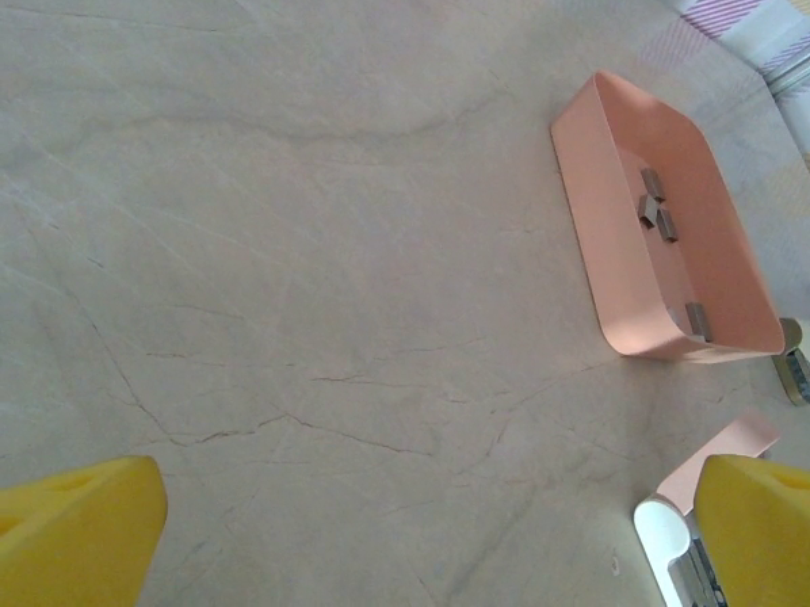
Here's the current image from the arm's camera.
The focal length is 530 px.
Prompt: Looking at the gripper, is the stapler located at (667, 537) off to its left or its right? Use a full sentence.
Response: Relative to the end effector, the stapler located at (667, 537) falls on the right.

Prompt: tcp to the stapler located at (667, 537) along the approach axis, how far
Use a full sentence.
Response: The axial distance from the jaws to the stapler located at (667, 537) is 0.094m.

